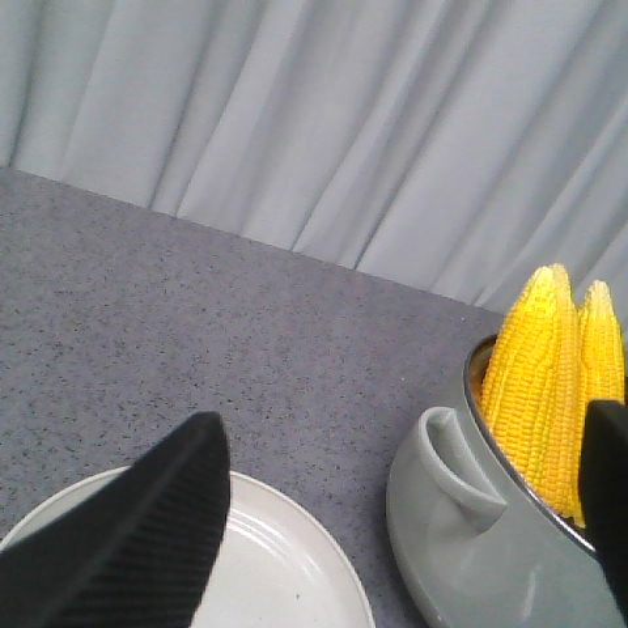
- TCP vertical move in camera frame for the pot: down
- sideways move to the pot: right: 48 millimeters
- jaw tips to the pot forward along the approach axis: 174 millimeters
